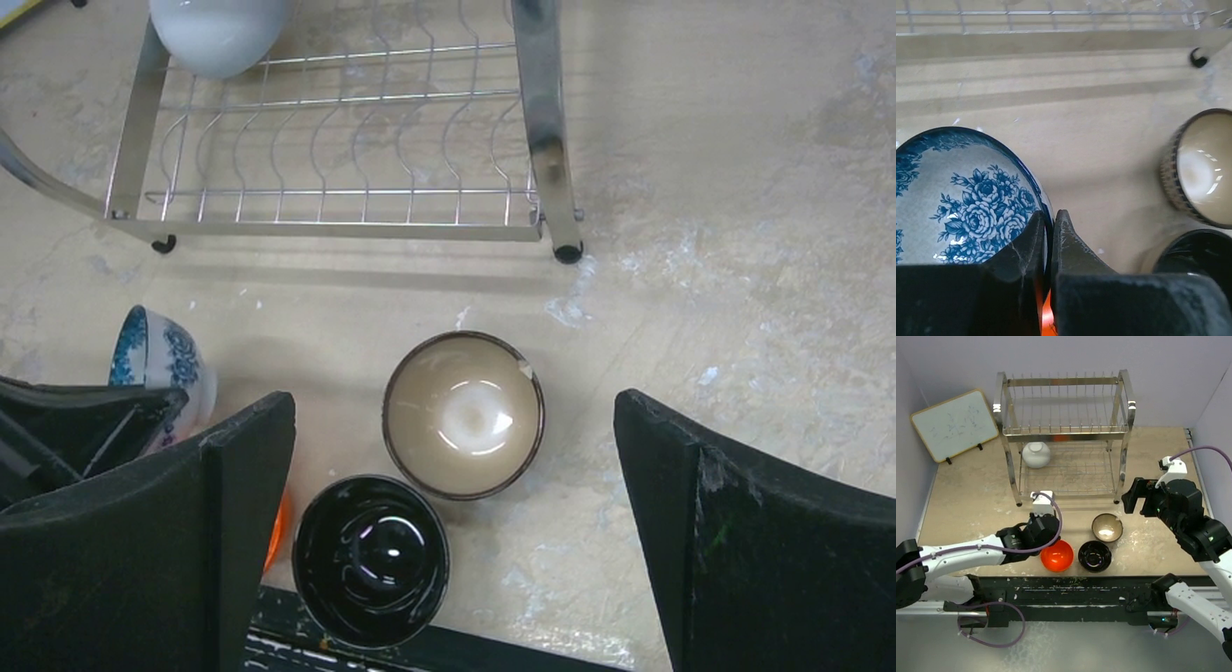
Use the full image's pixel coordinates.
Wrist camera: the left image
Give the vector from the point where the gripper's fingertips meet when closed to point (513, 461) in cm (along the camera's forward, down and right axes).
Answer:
(23.1, 6.6, 4.0)

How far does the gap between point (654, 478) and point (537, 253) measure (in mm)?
335

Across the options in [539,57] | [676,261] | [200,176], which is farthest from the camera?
[200,176]

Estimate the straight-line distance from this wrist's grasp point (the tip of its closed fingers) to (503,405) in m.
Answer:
0.26

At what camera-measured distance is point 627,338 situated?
0.41m

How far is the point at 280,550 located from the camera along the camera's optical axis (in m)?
0.45

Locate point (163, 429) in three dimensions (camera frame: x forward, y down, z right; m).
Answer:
(0.350, 0.055, -0.189)

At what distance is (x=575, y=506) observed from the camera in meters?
0.40

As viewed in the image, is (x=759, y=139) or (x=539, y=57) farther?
(x=759, y=139)

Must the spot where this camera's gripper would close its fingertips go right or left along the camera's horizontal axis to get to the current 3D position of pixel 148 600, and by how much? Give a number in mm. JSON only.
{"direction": "left", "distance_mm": 45}

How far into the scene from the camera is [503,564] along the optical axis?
401 mm

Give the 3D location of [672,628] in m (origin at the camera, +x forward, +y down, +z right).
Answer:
(0.109, 0.057, 0.043)

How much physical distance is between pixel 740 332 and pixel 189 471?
1.268 ft

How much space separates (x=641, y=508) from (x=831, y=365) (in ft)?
1.06

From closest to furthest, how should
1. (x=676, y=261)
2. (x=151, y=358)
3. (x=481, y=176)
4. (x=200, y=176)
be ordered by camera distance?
(x=151, y=358) < (x=676, y=261) < (x=481, y=176) < (x=200, y=176)

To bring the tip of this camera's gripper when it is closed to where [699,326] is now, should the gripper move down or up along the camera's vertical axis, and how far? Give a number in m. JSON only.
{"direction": "up", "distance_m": 0.028}

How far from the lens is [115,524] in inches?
2.92

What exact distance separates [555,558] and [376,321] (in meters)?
0.23

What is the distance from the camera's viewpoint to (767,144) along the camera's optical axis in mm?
408

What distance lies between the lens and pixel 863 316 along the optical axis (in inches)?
14.63

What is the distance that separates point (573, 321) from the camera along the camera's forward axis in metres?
0.42

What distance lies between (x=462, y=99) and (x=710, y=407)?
0.33 meters

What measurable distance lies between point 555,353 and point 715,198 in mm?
166

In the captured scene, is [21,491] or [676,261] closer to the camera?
[21,491]

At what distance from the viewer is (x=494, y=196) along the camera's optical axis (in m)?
0.45

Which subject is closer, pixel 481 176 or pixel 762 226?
pixel 762 226

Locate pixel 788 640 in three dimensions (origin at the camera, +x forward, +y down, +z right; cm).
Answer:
(7.2, 3.9, 4.4)
